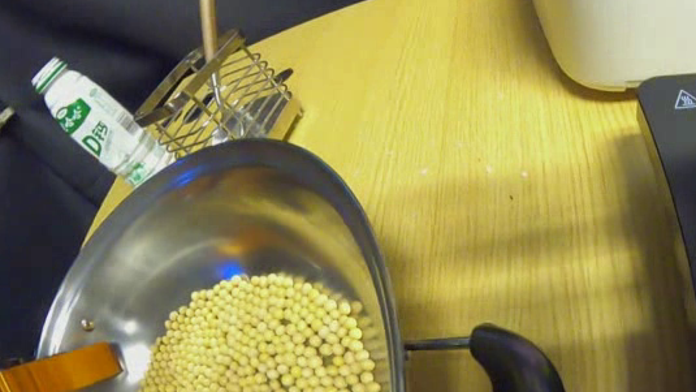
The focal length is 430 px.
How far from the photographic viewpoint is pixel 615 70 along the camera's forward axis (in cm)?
18.3

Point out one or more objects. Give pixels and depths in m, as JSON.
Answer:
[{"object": "counter", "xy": [500, 175], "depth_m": 0.214}, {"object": "steel pot", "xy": [227, 228], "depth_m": 0.251}]

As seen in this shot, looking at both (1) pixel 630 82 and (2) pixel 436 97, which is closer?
(1) pixel 630 82

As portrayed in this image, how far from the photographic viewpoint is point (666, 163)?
121 millimetres

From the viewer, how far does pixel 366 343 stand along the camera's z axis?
0.612ft

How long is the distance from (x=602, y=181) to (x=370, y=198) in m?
0.133

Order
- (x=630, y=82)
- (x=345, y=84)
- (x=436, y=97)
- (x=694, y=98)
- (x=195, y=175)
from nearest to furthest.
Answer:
(x=694, y=98), (x=630, y=82), (x=195, y=175), (x=436, y=97), (x=345, y=84)

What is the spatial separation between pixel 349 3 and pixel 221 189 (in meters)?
0.474

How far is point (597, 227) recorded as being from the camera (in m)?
0.166

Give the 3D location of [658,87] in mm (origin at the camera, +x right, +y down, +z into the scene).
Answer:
(133, -59, 142)

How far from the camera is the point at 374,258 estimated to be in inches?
4.98

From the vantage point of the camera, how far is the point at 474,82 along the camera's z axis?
0.275 meters

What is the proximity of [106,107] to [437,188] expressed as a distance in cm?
33.1

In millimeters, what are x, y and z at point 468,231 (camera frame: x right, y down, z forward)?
(60, 20, 202)

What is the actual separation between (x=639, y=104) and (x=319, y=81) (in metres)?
0.294

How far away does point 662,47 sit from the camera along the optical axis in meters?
0.159

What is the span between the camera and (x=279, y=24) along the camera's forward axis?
23.94 inches

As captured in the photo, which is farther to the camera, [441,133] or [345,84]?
[345,84]
